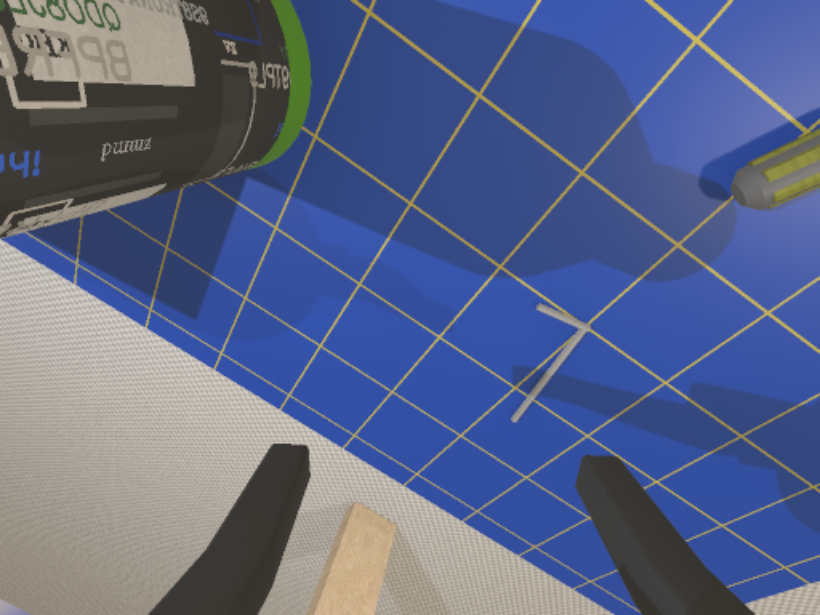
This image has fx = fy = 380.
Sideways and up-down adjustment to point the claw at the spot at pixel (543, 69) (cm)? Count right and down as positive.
3.1, -10.0
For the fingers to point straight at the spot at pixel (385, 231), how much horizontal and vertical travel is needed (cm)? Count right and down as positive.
-1.9, -4.9
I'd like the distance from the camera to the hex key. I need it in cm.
15.7
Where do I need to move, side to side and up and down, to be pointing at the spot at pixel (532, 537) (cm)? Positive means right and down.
6.1, 12.7
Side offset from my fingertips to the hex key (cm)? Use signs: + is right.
5.2
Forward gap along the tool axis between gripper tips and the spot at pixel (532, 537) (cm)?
8.4
